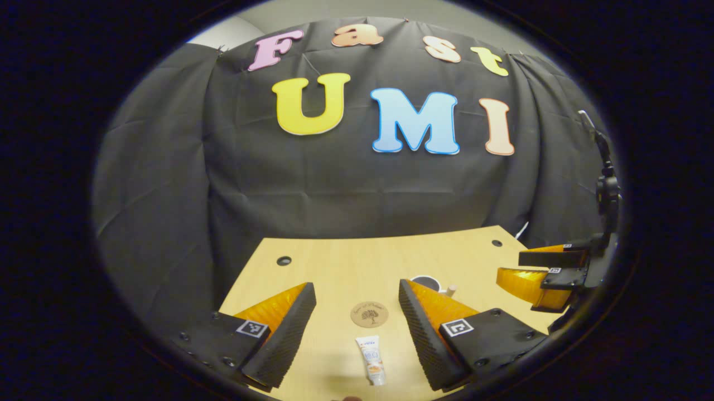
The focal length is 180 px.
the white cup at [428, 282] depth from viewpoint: 401mm
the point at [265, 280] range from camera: 486mm
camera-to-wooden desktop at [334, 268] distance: 560mm
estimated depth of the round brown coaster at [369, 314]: 384mm
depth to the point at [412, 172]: 700mm
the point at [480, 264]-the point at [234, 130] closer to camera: the point at [480, 264]
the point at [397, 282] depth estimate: 481mm
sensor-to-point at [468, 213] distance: 712mm
